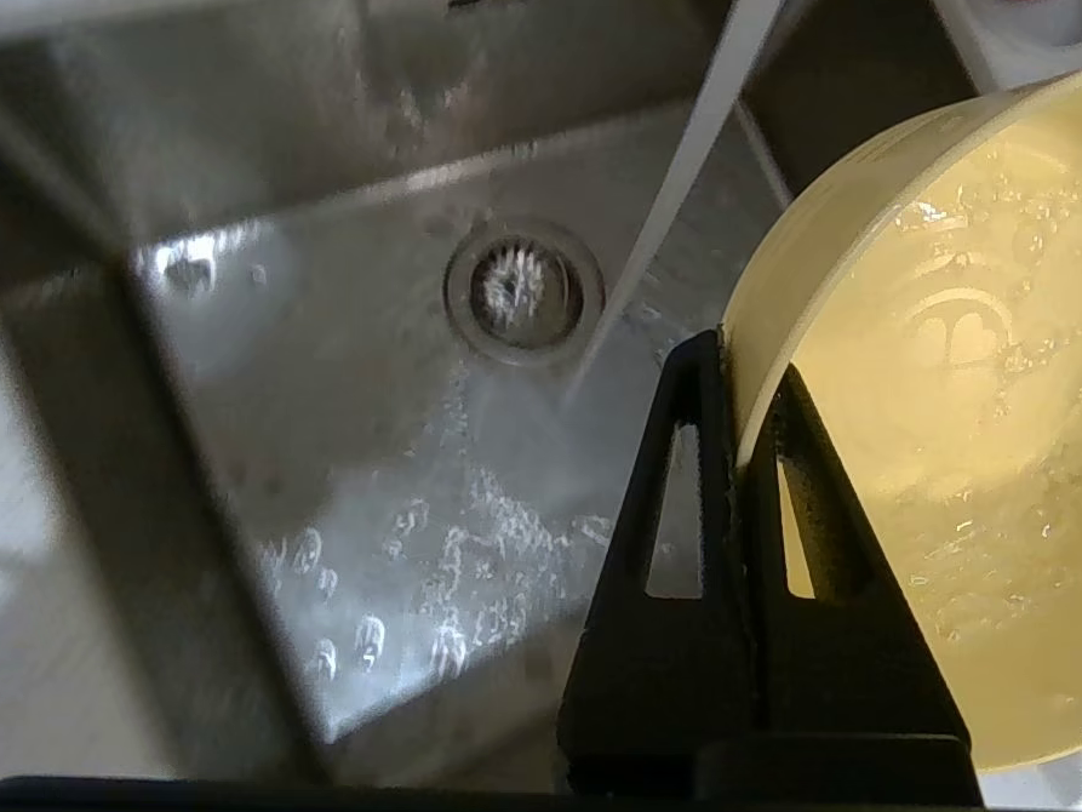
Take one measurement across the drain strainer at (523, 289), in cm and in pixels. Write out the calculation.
Physical size ≈ 11.1 cm
Opposite edges: (491, 355), (555, 226)
Size in the image = √((555 - 491)² + (355 - 226)²) = 144 px
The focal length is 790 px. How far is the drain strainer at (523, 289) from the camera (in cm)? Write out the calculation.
Distance = focal length × physical size / size in the image = 790 × 11.1 / 144 = 60.9 cm
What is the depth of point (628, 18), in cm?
48.4
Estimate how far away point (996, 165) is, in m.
0.156
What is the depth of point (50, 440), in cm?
30.5
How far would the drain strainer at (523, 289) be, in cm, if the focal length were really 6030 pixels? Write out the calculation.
Distance = focal length × physical size / size in the image = 6030 × 11.1 / 144 = 464.8 cm
